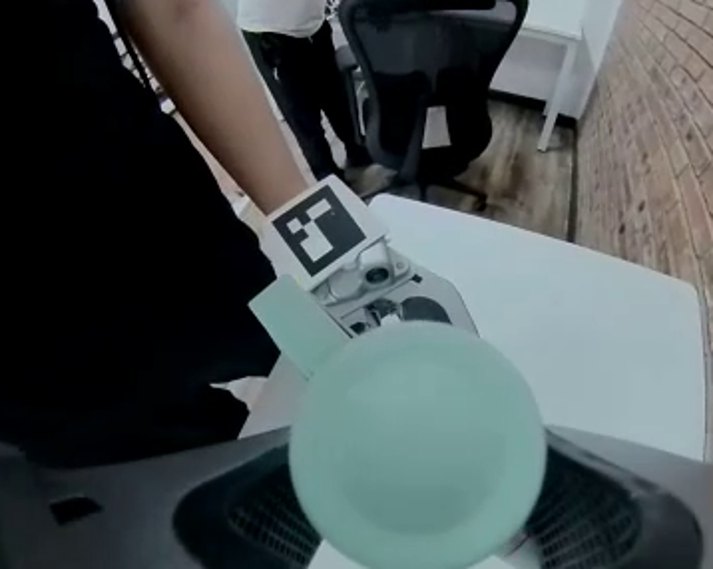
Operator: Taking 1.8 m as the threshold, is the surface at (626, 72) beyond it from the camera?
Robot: No
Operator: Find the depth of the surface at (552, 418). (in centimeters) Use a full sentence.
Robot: The surface at (552, 418) is at a depth of 28.8 cm.
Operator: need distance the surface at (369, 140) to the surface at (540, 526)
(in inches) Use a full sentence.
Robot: The 3D distance between the surface at (369, 140) and the surface at (540, 526) comes to 47.6 in.
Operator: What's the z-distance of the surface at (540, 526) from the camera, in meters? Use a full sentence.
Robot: Along the camera's viewing axis, the surface at (540, 526) is 0.062 m out.
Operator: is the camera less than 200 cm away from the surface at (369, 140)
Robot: Yes
